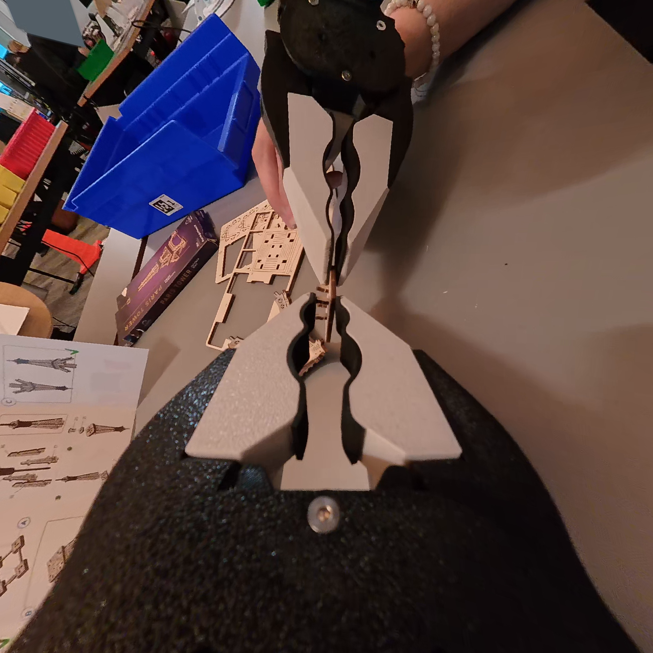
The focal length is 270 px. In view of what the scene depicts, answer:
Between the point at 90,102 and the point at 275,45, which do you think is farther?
the point at 90,102

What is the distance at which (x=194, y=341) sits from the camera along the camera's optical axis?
0.311m

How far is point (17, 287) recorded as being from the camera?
311 millimetres

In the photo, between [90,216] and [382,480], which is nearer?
[382,480]

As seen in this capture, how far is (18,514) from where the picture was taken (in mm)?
245

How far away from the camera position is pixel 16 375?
0.255m

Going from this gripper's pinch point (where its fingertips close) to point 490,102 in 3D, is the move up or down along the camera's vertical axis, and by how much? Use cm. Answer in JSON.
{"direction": "up", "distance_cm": 16.7}

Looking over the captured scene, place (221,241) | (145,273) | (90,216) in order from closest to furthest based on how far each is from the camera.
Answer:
(221,241)
(145,273)
(90,216)

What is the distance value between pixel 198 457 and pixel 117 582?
0.023 metres

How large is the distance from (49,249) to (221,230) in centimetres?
537.0

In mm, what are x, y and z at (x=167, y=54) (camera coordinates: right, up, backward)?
(-1681, 2874, -2896)

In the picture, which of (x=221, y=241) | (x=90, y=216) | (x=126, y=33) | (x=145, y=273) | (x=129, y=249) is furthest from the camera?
(x=126, y=33)

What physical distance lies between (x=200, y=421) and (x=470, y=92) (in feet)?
1.046

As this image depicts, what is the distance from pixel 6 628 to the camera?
0.726 ft

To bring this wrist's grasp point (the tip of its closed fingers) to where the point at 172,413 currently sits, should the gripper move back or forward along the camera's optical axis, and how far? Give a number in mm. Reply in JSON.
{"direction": "back", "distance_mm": 79}

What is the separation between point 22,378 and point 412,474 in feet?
1.195

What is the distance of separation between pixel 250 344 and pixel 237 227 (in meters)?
0.289

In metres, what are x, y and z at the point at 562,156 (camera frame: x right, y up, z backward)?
(0.154, 0.111, -0.179)

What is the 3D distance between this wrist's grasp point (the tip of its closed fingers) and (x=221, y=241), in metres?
0.254

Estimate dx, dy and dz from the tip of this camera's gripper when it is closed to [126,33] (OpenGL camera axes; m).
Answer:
(-1.723, 2.508, -2.206)

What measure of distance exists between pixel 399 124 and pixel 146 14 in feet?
12.206

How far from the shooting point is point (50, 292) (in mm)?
3229

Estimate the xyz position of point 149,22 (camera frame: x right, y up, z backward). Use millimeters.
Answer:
(-1651, 2835, -2556)

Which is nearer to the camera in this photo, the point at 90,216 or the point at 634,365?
the point at 634,365

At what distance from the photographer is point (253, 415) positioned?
73 millimetres

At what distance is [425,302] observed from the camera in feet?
0.629

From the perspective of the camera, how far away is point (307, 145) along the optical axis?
0.490 feet
